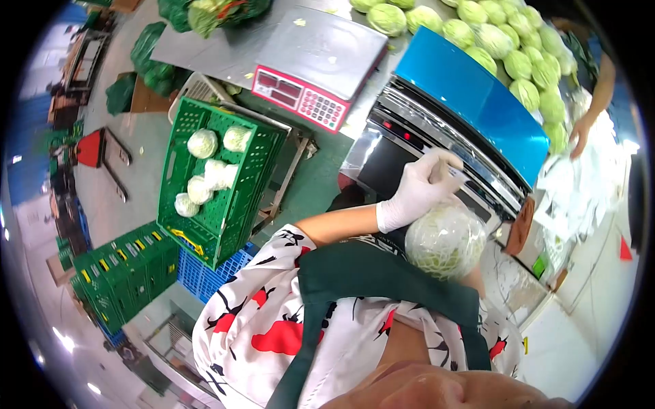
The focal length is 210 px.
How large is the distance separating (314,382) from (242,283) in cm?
12.7

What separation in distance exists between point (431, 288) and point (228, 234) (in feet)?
2.424

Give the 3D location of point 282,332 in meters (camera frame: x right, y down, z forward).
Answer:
(-0.039, 0.123, 0.170)

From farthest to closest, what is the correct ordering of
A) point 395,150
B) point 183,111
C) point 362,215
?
point 183,111
point 395,150
point 362,215

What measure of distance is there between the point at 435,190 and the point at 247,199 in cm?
68.2

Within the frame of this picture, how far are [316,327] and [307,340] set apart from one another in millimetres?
18

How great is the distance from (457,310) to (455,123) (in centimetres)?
38.7

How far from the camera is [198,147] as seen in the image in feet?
2.367

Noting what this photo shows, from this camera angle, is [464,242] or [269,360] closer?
[269,360]

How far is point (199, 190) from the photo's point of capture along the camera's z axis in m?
0.773

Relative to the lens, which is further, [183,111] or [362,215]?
[183,111]

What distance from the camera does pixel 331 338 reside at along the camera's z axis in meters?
0.169

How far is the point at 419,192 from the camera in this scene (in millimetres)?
267

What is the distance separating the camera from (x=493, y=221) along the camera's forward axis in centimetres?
45.2

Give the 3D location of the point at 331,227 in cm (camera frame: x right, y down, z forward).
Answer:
(1.3, 4.0, 34.3)

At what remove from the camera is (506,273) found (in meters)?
0.625

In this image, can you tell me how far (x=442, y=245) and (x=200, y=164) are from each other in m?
1.000

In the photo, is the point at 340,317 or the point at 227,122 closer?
the point at 340,317

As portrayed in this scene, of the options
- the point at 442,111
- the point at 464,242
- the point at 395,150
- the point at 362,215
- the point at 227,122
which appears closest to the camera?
the point at 464,242

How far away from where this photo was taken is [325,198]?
1358 mm

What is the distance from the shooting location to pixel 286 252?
0.959 feet

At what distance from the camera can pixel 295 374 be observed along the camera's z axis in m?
0.135

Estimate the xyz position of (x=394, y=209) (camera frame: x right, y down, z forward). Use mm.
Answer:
(105, 9, 300)
